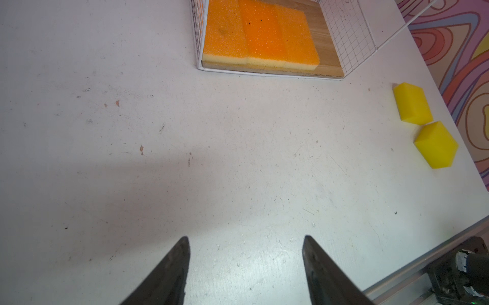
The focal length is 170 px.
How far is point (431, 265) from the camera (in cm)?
30.6
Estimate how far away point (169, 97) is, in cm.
23.6
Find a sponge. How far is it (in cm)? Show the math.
Position in the image: (413, 107)
Edge pixels: (404, 82), (419, 124)
Size in pixels = √((419 − 404)² + (124 − 82)²) = 45 px
Real size ≈ 10.0 cm
Distance from the camera = focal length × real size / size in pixels = 170 × 10.0 / 45 = 37.8 cm
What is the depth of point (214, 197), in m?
0.220
